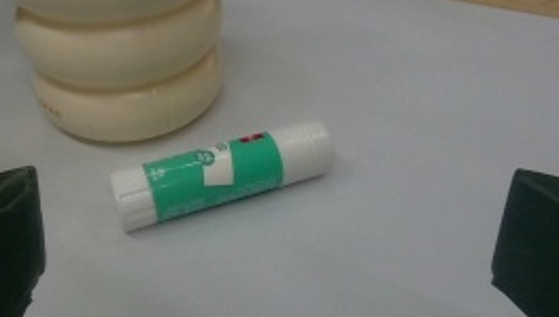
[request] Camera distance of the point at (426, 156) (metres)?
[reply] 0.237 metres
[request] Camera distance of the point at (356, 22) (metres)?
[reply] 0.342 metres
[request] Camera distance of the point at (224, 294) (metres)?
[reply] 0.171 metres
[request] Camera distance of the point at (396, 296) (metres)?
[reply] 0.177 metres
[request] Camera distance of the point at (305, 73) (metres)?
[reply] 0.287 metres
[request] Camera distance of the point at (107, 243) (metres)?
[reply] 0.183 metres
